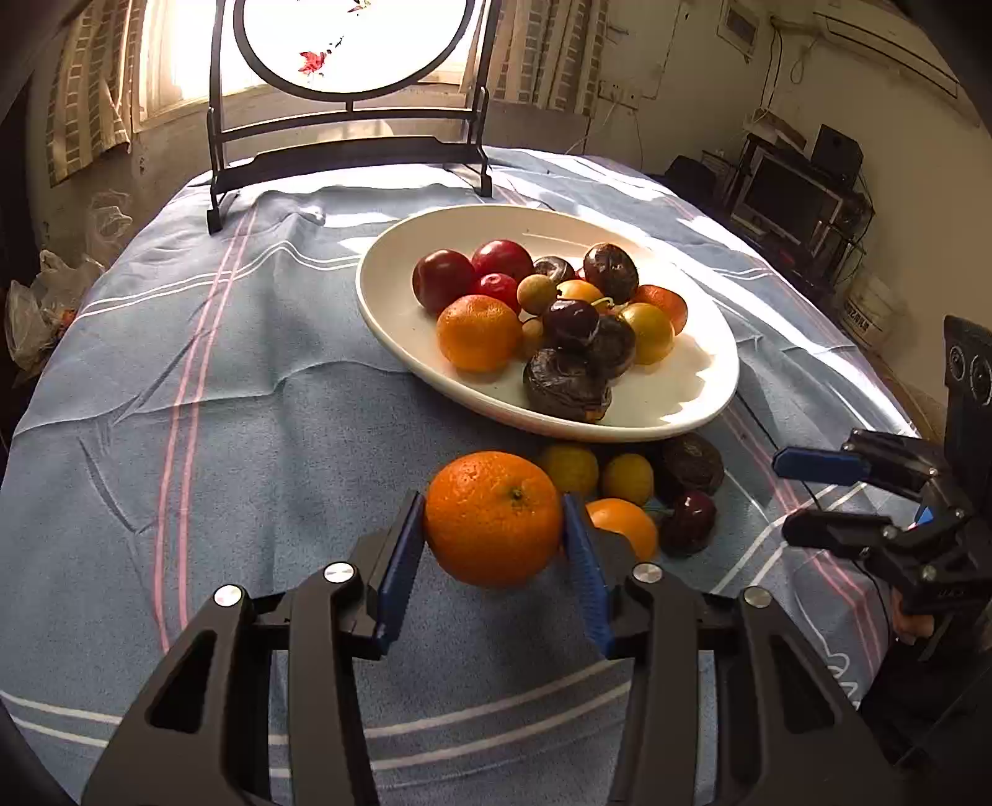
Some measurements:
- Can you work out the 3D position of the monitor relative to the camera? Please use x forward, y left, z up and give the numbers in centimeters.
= 102.7, -120.3, 85.3
